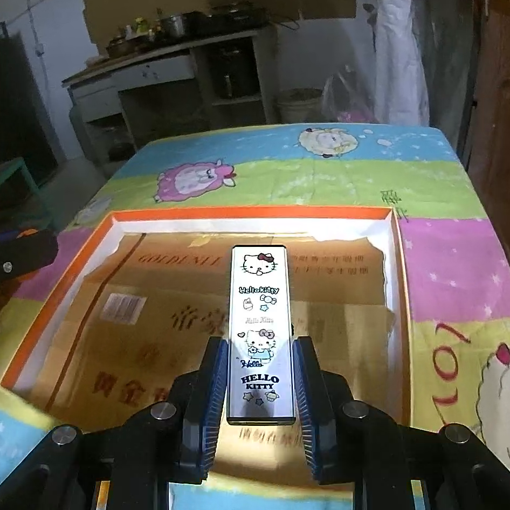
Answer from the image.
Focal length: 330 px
### Does the long white Hello Kitty box measure less than 0.04 m from side to side? (yes/no)
yes

### Work out how far the long white Hello Kitty box is from the camera's viewpoint. I need it in meters.
0.129

